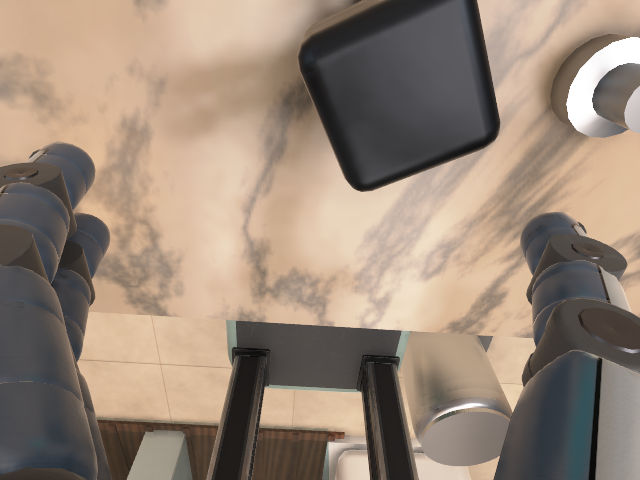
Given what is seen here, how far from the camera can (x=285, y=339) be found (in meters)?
1.056

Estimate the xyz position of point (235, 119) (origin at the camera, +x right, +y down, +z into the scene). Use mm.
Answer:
(-36, -51, 170)

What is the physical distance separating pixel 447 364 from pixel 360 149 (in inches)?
47.79

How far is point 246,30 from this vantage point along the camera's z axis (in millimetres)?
152

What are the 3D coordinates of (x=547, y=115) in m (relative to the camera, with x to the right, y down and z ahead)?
(0.095, -0.052, 0.169)

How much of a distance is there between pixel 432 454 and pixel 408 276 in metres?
1.179

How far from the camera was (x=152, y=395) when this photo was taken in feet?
5.182

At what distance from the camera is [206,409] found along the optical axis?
162.4 centimetres

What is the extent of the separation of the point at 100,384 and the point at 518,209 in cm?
174.2

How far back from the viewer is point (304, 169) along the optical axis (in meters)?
0.182

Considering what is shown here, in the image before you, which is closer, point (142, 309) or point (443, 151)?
point (443, 151)

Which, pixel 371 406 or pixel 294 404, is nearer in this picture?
pixel 371 406

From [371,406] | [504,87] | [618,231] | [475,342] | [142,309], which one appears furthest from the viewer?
[475,342]

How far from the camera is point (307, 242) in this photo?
0.202m

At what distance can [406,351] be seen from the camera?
1.353 metres

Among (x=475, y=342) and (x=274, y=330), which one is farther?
(x=475, y=342)

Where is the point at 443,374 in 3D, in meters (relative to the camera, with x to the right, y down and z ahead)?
(0.362, 0.394, 1.182)

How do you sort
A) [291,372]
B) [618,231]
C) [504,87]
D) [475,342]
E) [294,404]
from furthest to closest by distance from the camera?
[294,404], [475,342], [291,372], [618,231], [504,87]

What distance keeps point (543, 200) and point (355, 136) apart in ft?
0.391

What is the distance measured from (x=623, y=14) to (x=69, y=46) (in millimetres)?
209

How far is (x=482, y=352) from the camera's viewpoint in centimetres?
128.4

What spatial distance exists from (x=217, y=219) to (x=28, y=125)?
0.286 ft

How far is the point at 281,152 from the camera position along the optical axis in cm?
17.7
